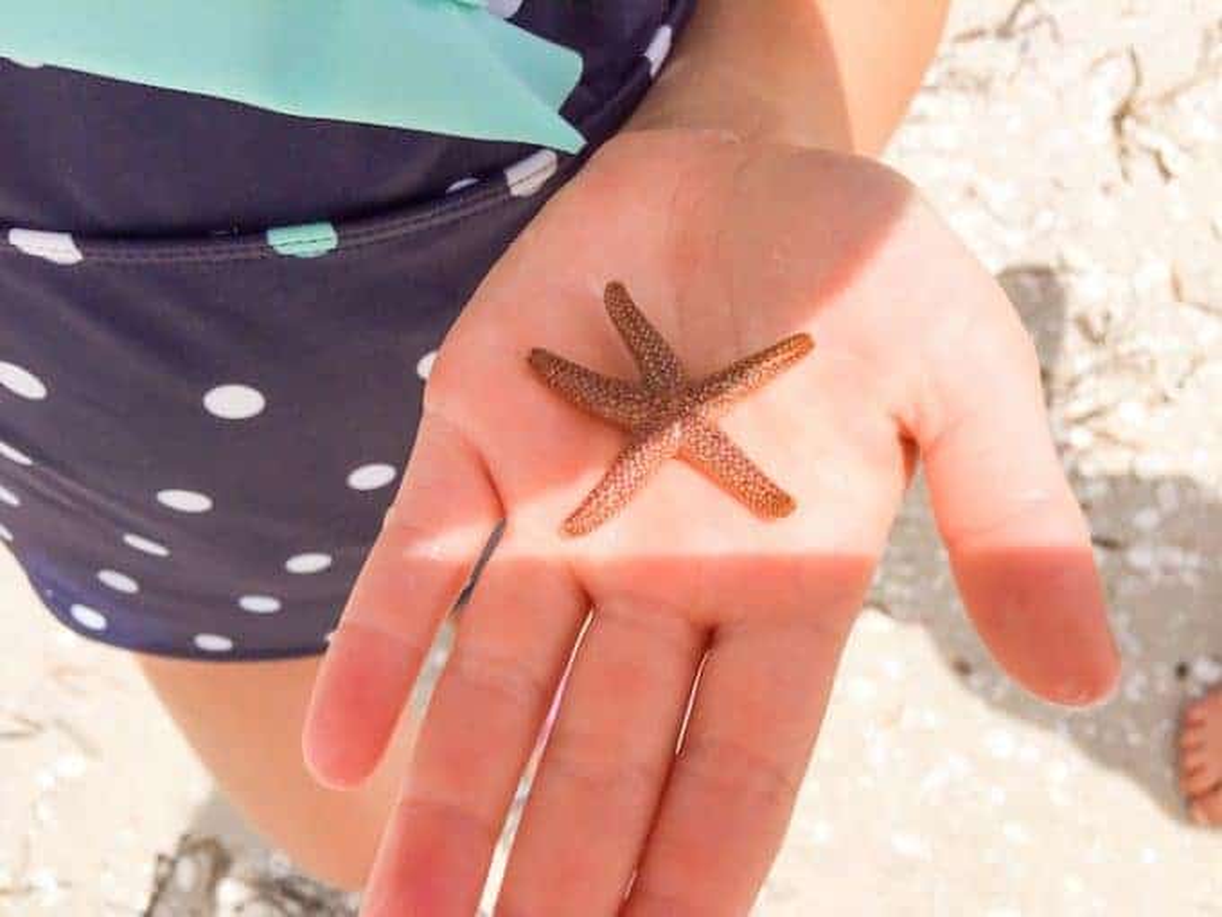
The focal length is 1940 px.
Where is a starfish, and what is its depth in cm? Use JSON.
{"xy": [667, 414], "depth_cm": 29.3}
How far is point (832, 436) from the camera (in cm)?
30.4
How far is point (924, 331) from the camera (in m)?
0.297
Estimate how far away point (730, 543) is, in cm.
29.7
